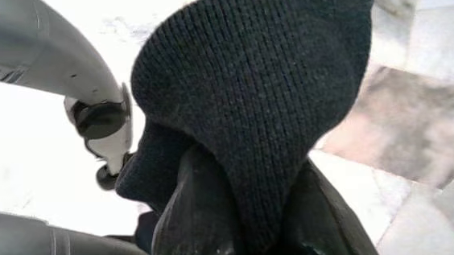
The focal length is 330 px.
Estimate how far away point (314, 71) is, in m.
0.06
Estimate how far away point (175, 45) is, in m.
0.07
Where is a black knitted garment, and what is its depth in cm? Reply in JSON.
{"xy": [253, 71], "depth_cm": 6.0}
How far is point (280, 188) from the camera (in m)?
0.06
